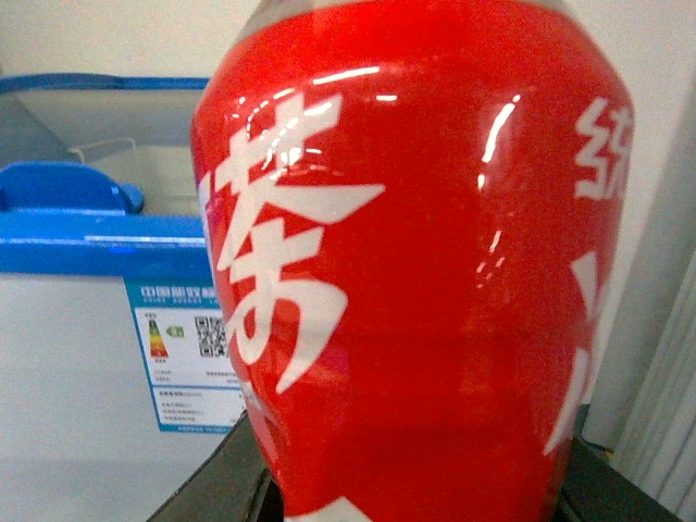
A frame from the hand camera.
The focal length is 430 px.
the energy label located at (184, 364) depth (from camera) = 9 inches.
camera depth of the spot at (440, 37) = 2 inches.
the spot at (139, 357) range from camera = 9 inches.
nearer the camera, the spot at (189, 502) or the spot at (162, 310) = The spot at (189, 502).
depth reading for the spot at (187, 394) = 9 inches.
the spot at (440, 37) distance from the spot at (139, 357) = 9 inches.
